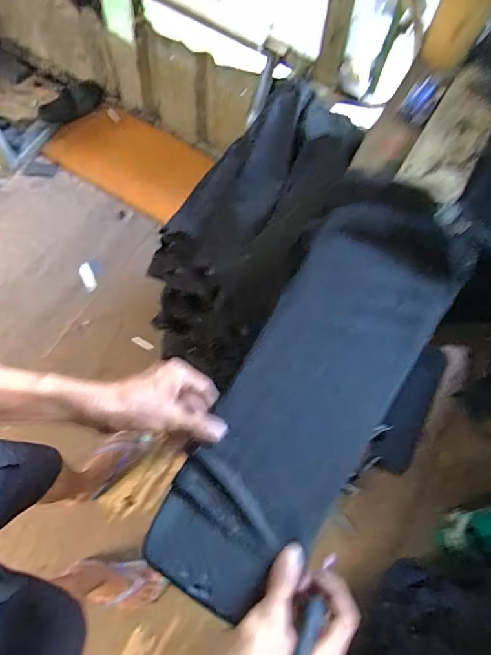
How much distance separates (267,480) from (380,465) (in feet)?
3.129

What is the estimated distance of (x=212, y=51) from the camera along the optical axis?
1.478 m

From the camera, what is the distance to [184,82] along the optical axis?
5.271 ft

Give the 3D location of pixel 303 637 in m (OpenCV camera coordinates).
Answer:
(0.047, 0.252, 0.353)

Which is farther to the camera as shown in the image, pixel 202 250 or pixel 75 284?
pixel 75 284

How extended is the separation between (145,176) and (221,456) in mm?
1630

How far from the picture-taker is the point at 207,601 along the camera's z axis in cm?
40.1

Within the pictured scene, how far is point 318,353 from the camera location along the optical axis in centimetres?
51.5

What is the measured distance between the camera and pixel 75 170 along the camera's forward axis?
5.980ft

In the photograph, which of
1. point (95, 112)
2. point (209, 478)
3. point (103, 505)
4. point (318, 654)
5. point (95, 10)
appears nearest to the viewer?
point (318, 654)

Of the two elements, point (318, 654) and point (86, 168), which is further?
point (86, 168)

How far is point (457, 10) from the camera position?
28.57 inches

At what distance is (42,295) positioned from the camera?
5.187ft

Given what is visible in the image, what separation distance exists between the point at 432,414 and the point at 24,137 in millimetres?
1805

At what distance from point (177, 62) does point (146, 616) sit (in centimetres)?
173.2

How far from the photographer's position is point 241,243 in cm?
98.5

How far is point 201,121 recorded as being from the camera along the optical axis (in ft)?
5.550

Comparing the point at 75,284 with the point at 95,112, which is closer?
the point at 75,284

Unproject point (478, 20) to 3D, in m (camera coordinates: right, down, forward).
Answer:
(0.389, -0.513, 0.727)

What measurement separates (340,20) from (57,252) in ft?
3.959

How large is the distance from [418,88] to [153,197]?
1315mm

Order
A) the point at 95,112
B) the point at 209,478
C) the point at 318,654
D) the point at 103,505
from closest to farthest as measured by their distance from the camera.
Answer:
the point at 318,654
the point at 209,478
the point at 103,505
the point at 95,112

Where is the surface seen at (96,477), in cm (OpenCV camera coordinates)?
(-40.0, 40.1, 116.8)
